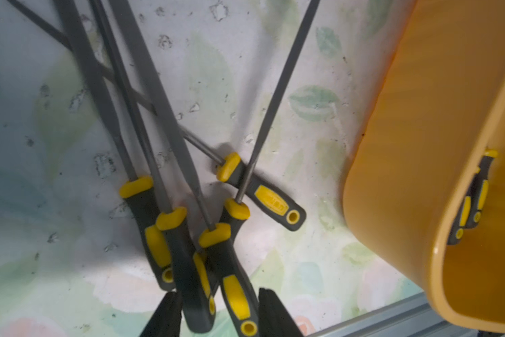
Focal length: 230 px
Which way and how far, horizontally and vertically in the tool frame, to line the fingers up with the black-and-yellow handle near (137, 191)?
40 mm to the left, 27 mm up
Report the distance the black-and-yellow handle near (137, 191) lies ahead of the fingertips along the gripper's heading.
Approx. 28 mm
